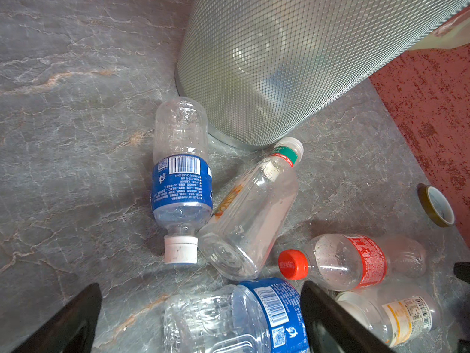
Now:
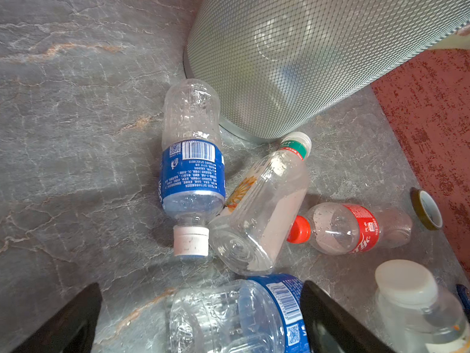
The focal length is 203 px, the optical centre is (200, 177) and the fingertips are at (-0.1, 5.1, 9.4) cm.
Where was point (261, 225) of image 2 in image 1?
[246, 231]
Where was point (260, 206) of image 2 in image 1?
[245, 213]
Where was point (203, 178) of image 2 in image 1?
[188, 190]
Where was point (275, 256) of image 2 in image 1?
[262, 260]
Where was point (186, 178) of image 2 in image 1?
[172, 191]
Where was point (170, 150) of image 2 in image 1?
[159, 165]
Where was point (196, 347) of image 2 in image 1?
[182, 349]
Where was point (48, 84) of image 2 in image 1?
[49, 112]
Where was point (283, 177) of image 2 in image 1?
[270, 183]
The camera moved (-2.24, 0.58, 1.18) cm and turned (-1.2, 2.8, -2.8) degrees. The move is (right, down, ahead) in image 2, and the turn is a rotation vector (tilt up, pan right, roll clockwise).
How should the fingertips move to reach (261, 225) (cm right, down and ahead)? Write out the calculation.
In image 1: (246, 231)
Lens distortion: small
Without the rotation = (246, 231) rotated by (1.2, -2.8, 2.8) degrees = (233, 228)
Shift in x = 233 - 261 = -28 px
Pixels from centre = 233 - 200 = 33 px
Depth = (focal length · move right - pixels from centre · move ahead) / shift = (203 · (-2.24) - 33 · 1.18) / (-28) = (-454.72 - 38.94) / (-28) = -493.66 / (-28) = 17.6 cm
Right of the camera ≈ 5.2 cm
Down from the camera ≈ 3.8 cm
Offset = (right, down, depth) - fingertips = (5.2, 3.8, 17.6) - (-0.1, 5.1, 9.4) = (5.3, -1.3, 8.2) cm
Between the fingers? no
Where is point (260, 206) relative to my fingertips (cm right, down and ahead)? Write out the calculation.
In image 1: (245, 213)
Lens distortion: small
Without the rotation = (245, 213) rotated by (1.2, -2.8, 2.8) degrees = (233, 210)
Shift in x = 233 - 260 = -27 px
Pixels from centre = 233 - 200 = 33 px
Depth = (focal length · move right - pixels from centre · move ahead) / shift = (203 · (-2.24) - 33 · 1.18) / (-27) = (-454.72 - 38.94) / (-27) = -493.66 / (-27) = 18.3 cm
Right of the camera ≈ 5.4 cm
Down from the camera ≈ 2.4 cm
Offset = (right, down, depth) - fingertips = (5.4, 2.4, 18.3) - (-0.1, 5.1, 9.4) = (5.5, -2.7, 8.9) cm
Between the fingers? no
